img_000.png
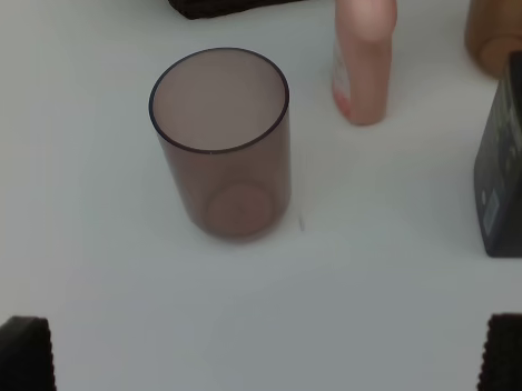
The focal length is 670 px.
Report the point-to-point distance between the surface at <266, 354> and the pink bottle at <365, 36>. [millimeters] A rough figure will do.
About 186 mm.
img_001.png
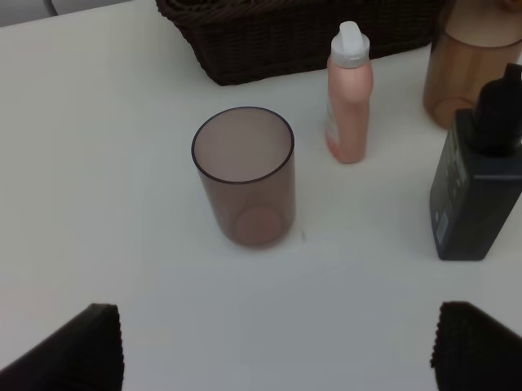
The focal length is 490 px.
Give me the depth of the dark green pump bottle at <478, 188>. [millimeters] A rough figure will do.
Roughly 307 mm.
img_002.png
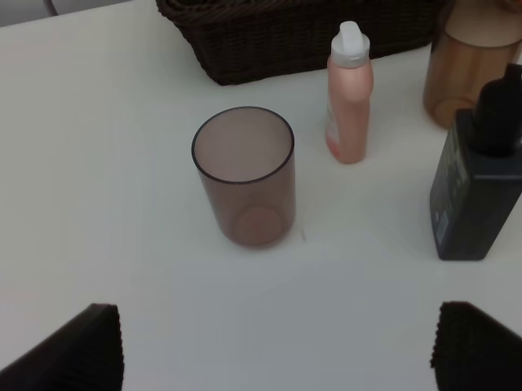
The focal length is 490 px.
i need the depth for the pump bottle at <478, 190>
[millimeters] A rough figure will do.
Estimated at 310 mm.
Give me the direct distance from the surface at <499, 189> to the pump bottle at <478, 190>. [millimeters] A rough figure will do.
roughly 12 mm
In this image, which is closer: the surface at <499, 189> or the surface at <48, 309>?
the surface at <499, 189>
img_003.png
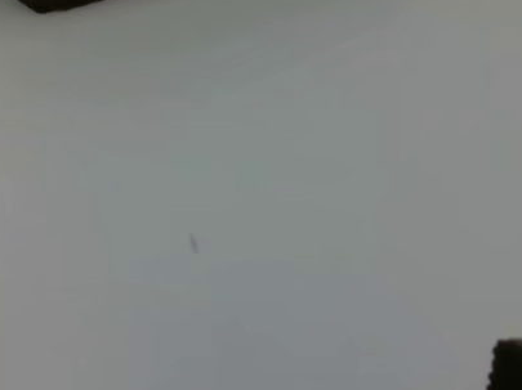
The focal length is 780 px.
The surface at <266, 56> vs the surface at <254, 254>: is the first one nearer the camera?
no
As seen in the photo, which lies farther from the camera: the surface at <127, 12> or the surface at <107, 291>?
That's the surface at <127, 12>.
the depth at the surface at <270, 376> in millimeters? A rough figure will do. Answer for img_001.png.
That's 352 mm.
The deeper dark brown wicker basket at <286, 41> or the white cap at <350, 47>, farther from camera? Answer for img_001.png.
The deeper dark brown wicker basket is the more distant one.
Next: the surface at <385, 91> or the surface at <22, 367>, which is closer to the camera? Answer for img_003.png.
Pretty sure it's the surface at <22, 367>.
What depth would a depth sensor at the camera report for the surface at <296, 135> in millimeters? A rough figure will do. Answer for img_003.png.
About 435 mm from the camera.
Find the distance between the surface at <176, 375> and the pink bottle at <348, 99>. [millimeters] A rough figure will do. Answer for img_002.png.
The distance is about 242 mm.
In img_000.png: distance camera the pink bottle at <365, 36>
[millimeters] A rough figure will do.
About 383 mm from the camera.
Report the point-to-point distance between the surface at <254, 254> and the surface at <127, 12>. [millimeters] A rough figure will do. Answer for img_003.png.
That's roughly 191 mm.
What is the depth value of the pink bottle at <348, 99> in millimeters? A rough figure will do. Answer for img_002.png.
I'd say 385 mm.
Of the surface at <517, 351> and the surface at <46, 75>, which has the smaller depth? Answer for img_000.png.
The surface at <517, 351> is closer to the camera.
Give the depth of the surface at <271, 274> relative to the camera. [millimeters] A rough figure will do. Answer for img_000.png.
Estimated at 400 mm.
